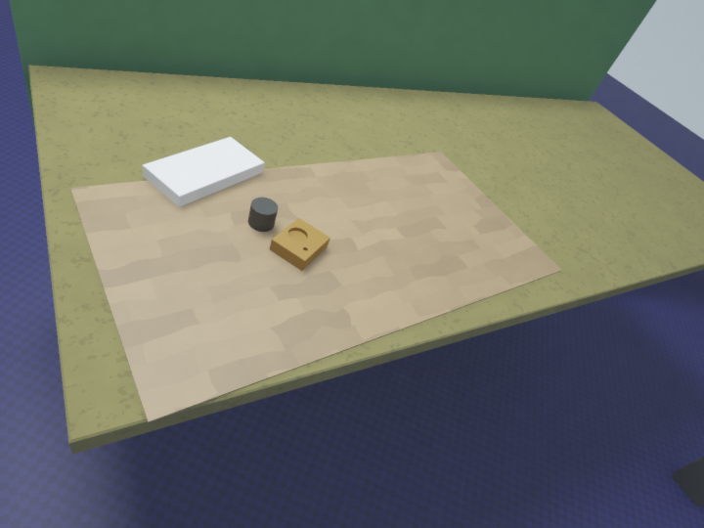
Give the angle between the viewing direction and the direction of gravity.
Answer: 47 degrees
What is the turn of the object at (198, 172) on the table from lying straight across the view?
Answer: 52 degrees
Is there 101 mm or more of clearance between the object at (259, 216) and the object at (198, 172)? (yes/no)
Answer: no
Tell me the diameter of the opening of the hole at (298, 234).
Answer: 27 mm
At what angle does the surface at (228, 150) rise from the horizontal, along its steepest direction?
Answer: 0 degrees
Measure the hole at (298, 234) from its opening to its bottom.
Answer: 6 mm
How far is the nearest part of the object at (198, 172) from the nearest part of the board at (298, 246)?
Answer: 119 mm
